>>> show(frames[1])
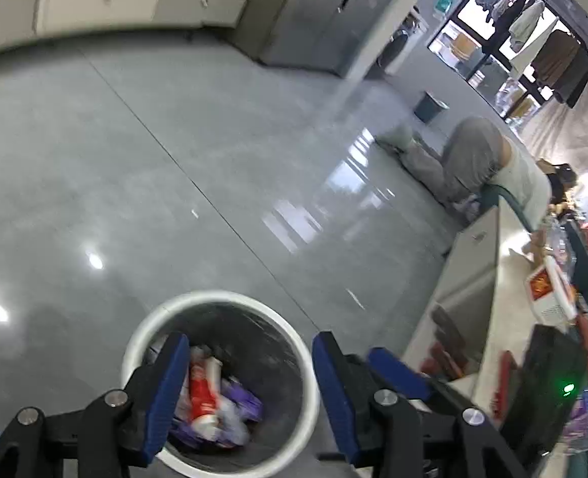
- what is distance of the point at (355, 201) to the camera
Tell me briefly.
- I'd estimate 121.6 centimeters.
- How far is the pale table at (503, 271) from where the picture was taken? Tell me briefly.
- I'd estimate 61.2 centimeters.
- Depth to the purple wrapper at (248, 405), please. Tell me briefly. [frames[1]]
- Maybe 43.4 centimeters.
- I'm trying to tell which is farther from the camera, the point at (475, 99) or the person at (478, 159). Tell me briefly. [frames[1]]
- The point at (475, 99) is the more distant one.
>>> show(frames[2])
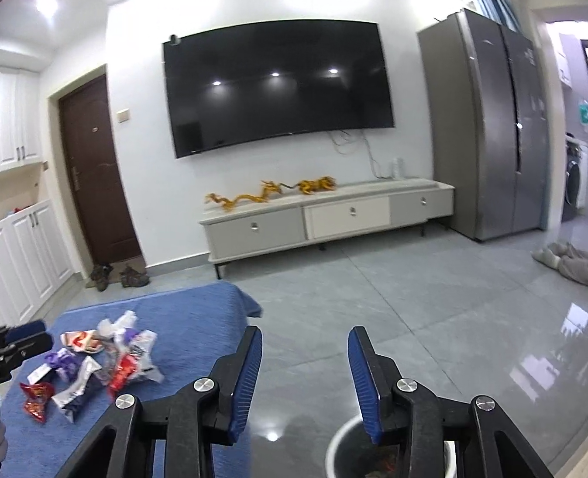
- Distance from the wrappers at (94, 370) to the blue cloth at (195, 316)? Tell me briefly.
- Roughly 24.8 centimeters.
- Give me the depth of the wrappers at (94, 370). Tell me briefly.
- Estimated at 33.1 centimeters.
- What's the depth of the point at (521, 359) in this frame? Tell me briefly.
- The point at (521, 359) sits about 68.0 centimeters away.
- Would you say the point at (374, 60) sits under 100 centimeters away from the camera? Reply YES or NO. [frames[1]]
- NO
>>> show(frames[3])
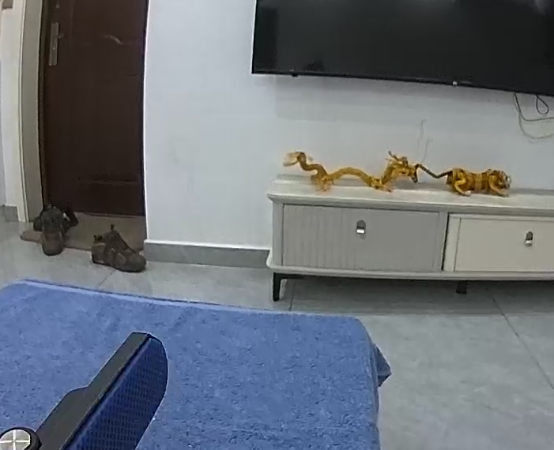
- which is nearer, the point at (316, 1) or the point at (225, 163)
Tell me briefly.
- the point at (316, 1)
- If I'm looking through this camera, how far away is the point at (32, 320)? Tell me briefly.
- Roughly 66.2 centimeters from the viewpoint.
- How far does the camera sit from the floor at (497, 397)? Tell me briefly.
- I'd say 118.4 centimeters.
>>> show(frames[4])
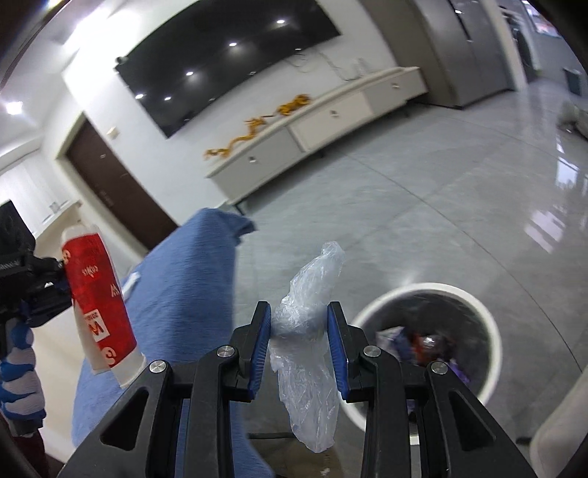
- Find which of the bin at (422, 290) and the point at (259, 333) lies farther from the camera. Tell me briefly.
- The bin at (422, 290) sits farther back.
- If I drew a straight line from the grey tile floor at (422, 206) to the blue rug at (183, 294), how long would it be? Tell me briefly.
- Close to 84.5 centimeters.
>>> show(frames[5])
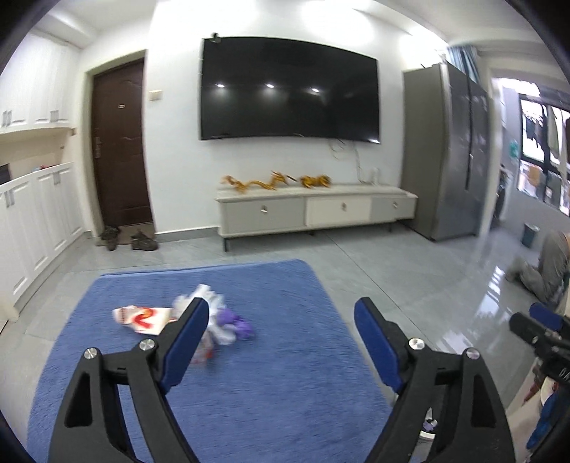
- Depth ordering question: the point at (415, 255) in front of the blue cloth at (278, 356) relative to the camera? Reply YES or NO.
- NO
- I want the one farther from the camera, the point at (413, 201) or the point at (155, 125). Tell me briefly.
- The point at (413, 201), it's more distant.
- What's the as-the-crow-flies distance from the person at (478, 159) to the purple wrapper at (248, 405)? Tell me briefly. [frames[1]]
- Around 168.4 centimeters.
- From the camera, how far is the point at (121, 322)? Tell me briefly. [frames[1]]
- Roughly 53.0 centimeters from the viewpoint.
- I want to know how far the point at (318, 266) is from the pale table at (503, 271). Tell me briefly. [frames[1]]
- roughly 51.9 centimeters
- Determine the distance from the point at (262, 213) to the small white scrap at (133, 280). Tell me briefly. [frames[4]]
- Around 106.0 centimeters, point to point.
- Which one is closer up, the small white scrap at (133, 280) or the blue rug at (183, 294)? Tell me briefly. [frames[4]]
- The blue rug is closest.
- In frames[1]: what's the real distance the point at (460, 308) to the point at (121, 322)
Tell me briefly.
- I get 86.4 centimeters.
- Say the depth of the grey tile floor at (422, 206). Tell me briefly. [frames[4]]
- About 77.9 centimeters.
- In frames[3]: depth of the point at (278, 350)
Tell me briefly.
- I'd estimate 62.6 centimeters.
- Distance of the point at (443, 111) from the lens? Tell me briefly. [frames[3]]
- 182.6 centimeters.
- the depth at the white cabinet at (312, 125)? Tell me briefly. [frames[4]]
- Roughly 135.6 centimeters.
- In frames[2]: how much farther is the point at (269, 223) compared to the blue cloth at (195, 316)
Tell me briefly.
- 114.6 centimeters, approximately.
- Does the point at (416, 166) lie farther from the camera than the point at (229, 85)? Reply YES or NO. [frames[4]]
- NO
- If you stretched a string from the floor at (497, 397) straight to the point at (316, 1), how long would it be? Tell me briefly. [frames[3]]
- It's about 150.1 centimeters.
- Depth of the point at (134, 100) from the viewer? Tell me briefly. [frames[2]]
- Depth: 150.9 centimeters.
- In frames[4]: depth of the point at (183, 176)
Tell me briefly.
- Its depth is about 163.2 centimeters.
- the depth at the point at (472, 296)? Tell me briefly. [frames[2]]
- It's 112.0 centimeters away.
